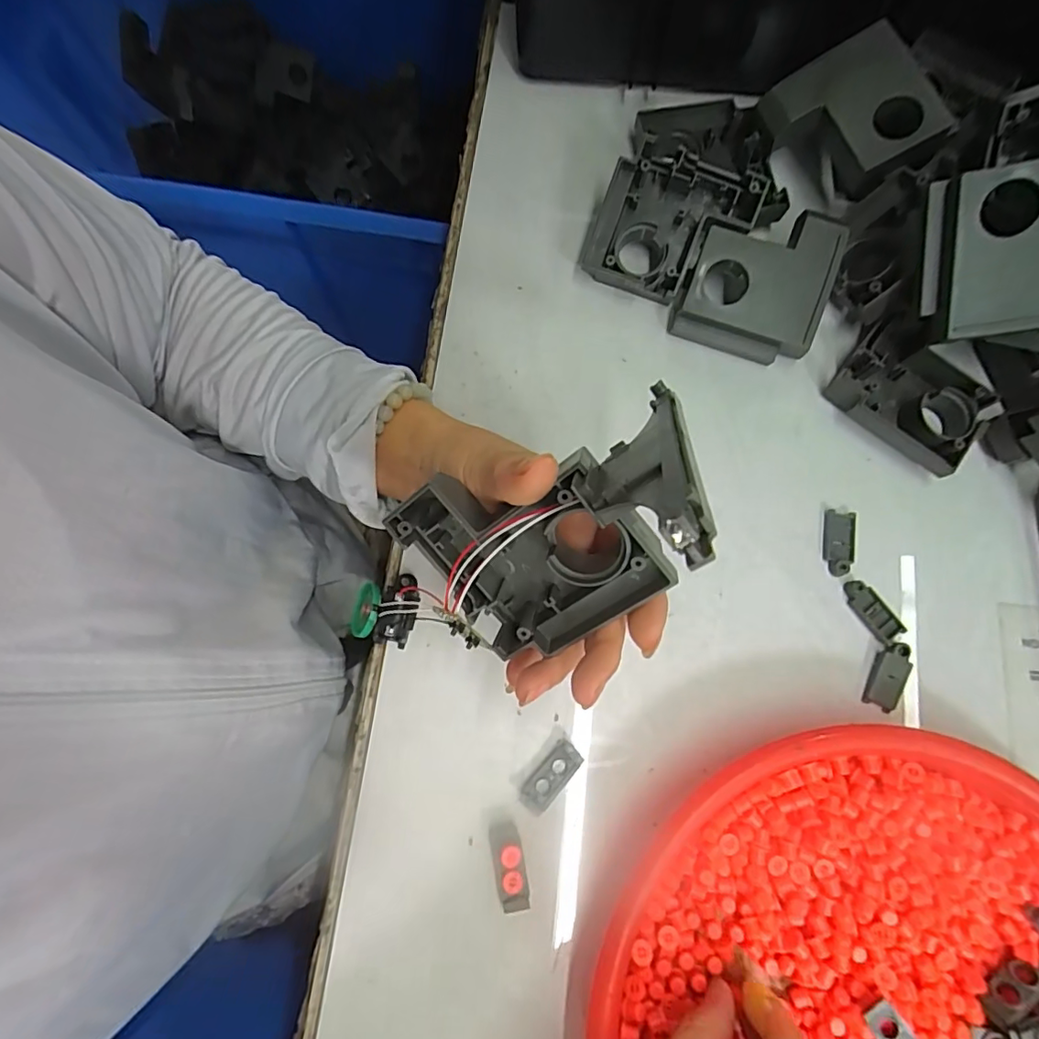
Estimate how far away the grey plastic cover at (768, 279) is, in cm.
30.2
